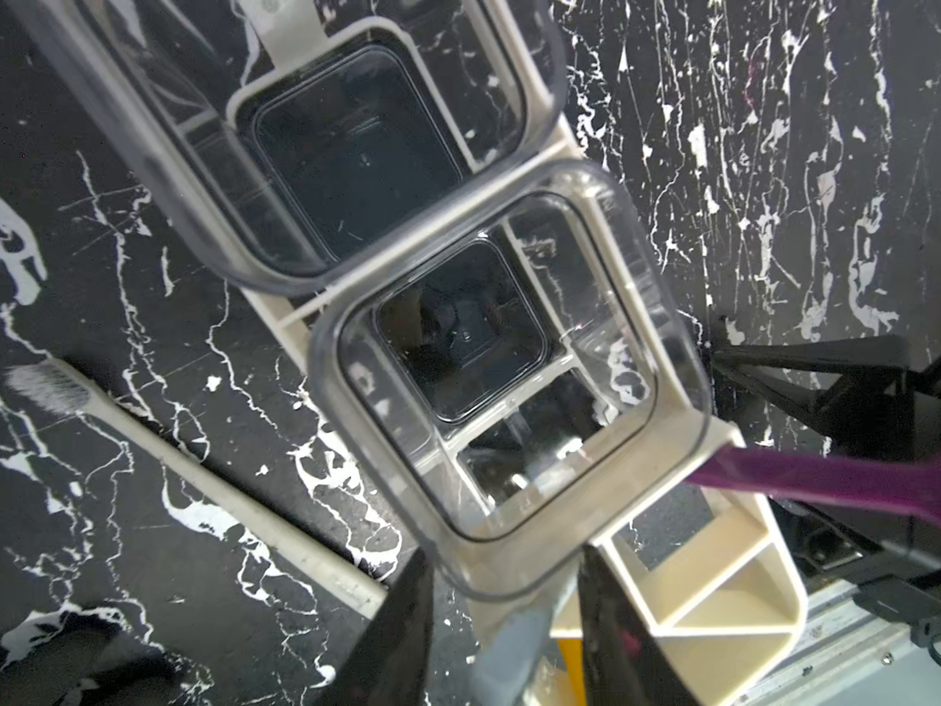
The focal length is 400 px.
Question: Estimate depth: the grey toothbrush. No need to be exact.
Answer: 144 mm

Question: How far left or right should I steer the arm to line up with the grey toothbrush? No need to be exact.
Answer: left 167 mm

